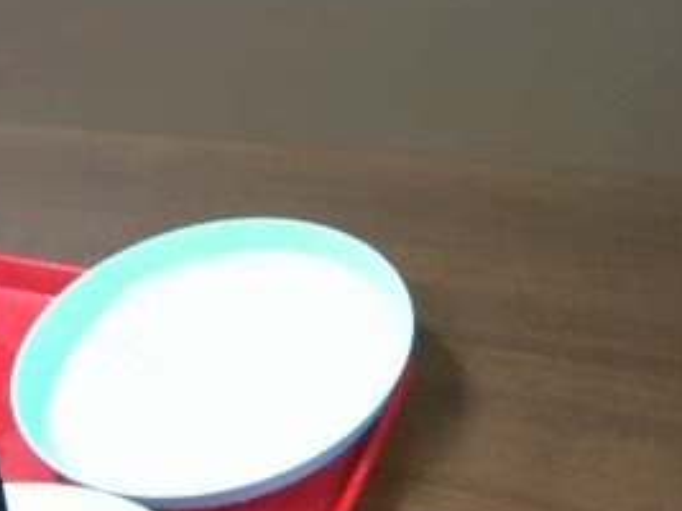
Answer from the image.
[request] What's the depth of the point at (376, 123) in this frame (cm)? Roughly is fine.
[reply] about 64 cm
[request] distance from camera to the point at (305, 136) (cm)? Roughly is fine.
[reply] about 67 cm
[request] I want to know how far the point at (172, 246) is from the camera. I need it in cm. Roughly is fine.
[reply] about 46 cm
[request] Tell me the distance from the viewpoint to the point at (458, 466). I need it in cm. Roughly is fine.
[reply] about 36 cm
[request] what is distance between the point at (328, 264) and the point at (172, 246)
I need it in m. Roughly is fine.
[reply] about 0.09 m
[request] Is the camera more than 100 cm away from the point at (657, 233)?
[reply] no
